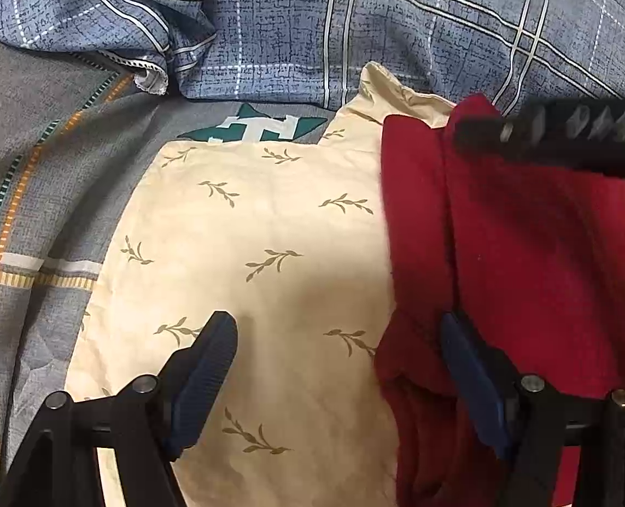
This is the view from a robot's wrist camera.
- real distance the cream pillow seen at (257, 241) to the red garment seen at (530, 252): 12.9 centimeters
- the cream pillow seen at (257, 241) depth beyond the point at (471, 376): 7.2 centimeters
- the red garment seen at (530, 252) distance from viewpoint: 13.2 centimeters
